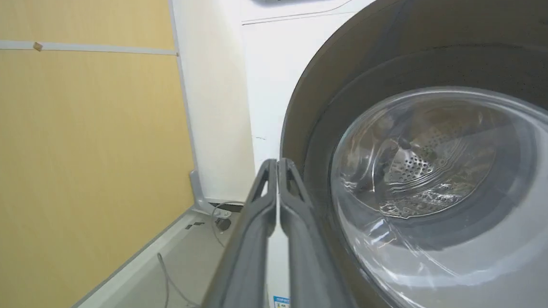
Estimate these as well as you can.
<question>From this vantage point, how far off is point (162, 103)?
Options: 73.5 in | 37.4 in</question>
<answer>37.4 in</answer>
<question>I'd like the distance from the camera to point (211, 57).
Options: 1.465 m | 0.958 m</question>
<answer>0.958 m</answer>
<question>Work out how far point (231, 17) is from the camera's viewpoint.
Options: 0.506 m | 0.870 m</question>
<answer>0.870 m</answer>
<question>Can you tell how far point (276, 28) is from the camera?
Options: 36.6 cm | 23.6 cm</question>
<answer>36.6 cm</answer>
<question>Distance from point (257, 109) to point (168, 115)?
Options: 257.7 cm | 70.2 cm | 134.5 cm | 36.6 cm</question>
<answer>70.2 cm</answer>
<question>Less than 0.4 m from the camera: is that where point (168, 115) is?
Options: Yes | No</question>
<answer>No</answer>
